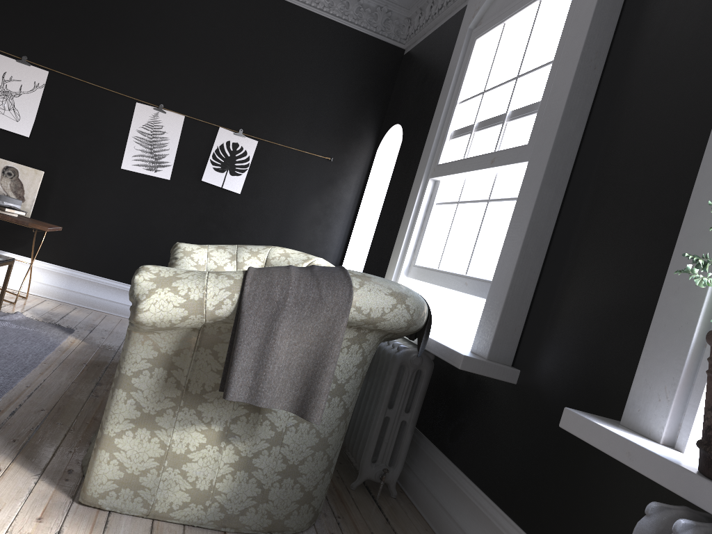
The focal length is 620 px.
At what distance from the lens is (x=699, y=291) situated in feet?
5.91

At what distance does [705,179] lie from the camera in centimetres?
190

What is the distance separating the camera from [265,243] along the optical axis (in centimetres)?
642

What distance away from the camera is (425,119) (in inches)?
206

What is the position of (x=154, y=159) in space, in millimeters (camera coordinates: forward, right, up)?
(6074, -1990, 1180)

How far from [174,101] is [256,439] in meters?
4.59

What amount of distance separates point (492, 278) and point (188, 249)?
241 cm

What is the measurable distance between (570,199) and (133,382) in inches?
79.8

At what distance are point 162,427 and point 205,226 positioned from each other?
164 inches

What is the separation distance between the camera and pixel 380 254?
536 centimetres

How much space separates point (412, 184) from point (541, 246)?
7.62 ft

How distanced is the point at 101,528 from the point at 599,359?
1.92 meters

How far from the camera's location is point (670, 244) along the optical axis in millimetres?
2156

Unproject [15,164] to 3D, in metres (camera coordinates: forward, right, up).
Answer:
(5.52, -3.05, 1.03)

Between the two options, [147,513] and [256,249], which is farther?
[256,249]

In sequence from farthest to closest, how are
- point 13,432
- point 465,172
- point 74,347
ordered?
point 74,347 > point 465,172 > point 13,432

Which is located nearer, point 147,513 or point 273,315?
point 273,315

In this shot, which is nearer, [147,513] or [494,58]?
[147,513]

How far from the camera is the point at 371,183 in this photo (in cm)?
655

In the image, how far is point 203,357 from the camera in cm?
231

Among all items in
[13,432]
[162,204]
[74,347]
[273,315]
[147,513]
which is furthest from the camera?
[162,204]

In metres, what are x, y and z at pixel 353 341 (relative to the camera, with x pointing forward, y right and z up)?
(2.51, -0.01, -0.25)

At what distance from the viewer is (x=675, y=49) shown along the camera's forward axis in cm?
242
